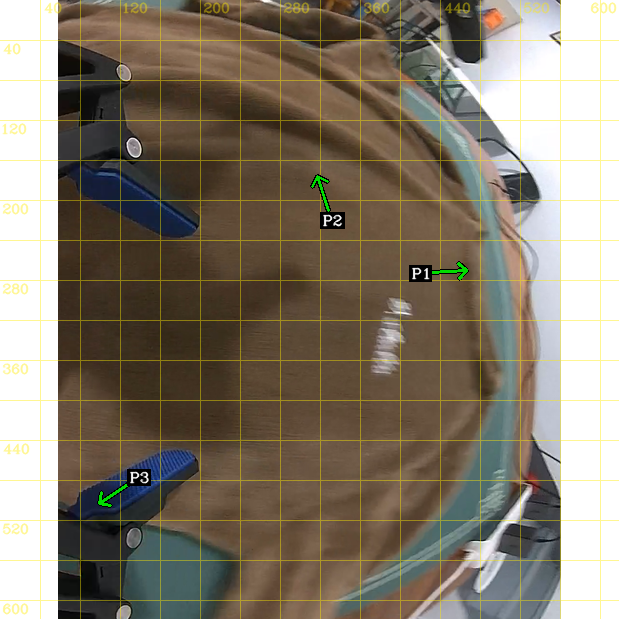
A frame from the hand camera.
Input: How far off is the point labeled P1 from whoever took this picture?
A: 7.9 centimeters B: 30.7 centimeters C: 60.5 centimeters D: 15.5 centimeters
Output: B: 30.7 centimeters
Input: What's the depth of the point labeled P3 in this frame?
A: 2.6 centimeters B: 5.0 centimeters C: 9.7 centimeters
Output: B: 5.0 centimeters
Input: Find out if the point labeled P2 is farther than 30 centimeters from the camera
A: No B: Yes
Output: A: No
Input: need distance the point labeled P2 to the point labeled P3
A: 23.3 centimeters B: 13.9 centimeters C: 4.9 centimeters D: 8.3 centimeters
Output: A: 23.3 centimeters
